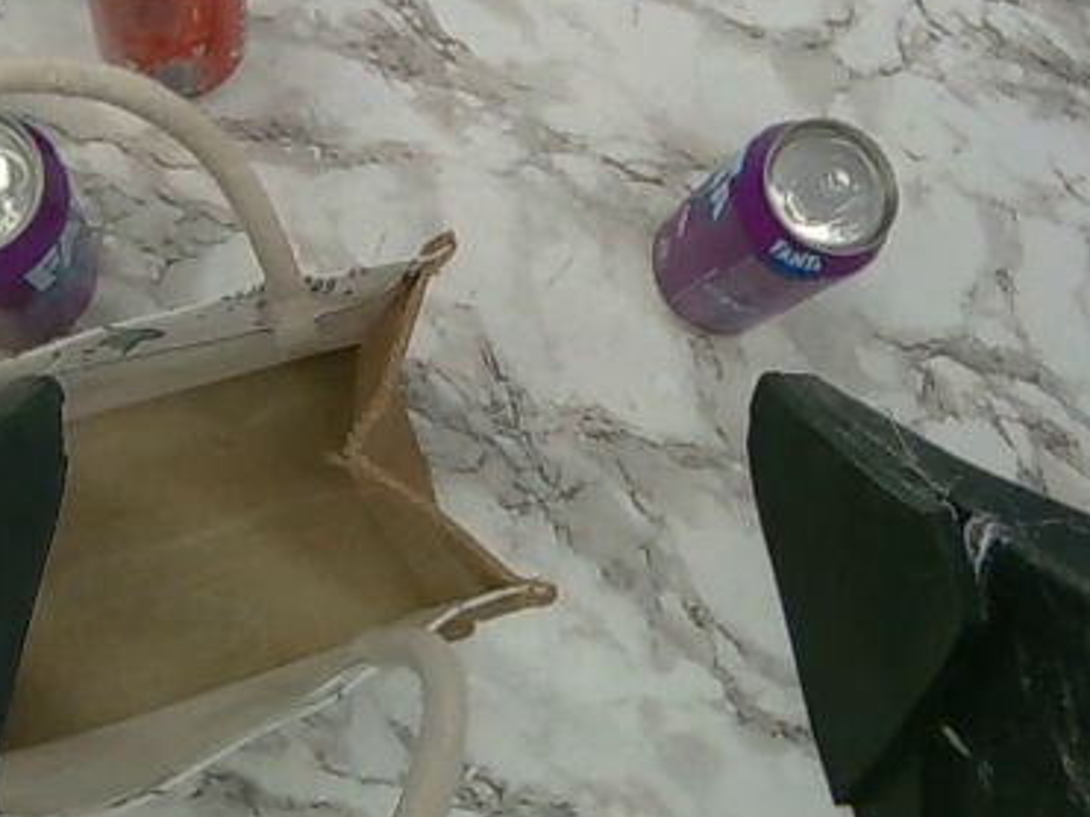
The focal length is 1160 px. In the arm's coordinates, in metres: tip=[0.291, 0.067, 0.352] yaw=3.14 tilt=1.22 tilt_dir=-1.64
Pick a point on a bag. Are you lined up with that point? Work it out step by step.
Bag: pixel (257, 551)
Going straight down, the gripper lands at: (279, 569)
Offset right in the image ≈ -0.010 m
Offset up in the image ≈ 0.007 m
Image right, in the arm's axes = (cos(yaw), sin(yaw)) = (cos(3.14), sin(3.14)) = (-1.000, 0.002)
Image up, in the arm's axes = (-sin(yaw), cos(yaw)) = (-0.002, -1.000)
Move = offset right · image right + offset up · image up = -0.010 · (-1.000, 0.002) + 0.007 · (-0.002, -1.000) = (0.010, -0.007) m
New position = tip + move = (0.291, 0.067) + (0.010, -0.007) = (0.301, 0.060) m
Length of the move = √(0.010² + (-0.007)²) = 0.012 m
Lined up (within 0.02 m)? 0.012 < 0.02, so yes
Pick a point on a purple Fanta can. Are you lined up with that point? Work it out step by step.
Purple Fanta can: pixel (797, 213)
Going straight down, the gripper lands at: (279, 569)
Offset right in the image ≈ 0.179 m
Offset up in the image ≈ 0.118 m
Image right, in the arm's axes = (cos(yaw), sin(yaw)) = (cos(3.14), sin(3.14)) = (-1.000, 0.002)
Image up, in the arm's axes = (-sin(yaw), cos(yaw)) = (-0.002, -1.000)
Move = offset right · image right + offset up · image up = 0.179 · (-1.000, 0.002) + 0.118 · (-0.002, -1.000) = (-0.179, -0.118) m
New position = tip + move = (0.291, 0.067) + (-0.179, -0.118) = (0.112, -0.051) m
Length of the move = √((-0.179)² + (-0.118)²) = 0.214 m
Lined up (within 0.02 m)? 0.214 ≥ 0.02, so no
